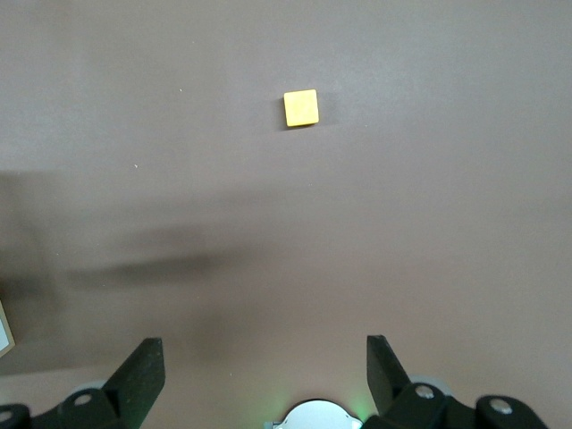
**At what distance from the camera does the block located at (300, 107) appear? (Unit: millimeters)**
531 millimeters

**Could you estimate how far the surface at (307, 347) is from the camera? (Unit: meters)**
0.667 meters

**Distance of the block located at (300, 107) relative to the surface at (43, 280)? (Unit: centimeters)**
57.1 centimeters

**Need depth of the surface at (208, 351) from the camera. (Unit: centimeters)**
67.2 centimeters

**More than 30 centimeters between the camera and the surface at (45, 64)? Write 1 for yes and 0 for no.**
1

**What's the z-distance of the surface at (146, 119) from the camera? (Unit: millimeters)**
581 millimeters

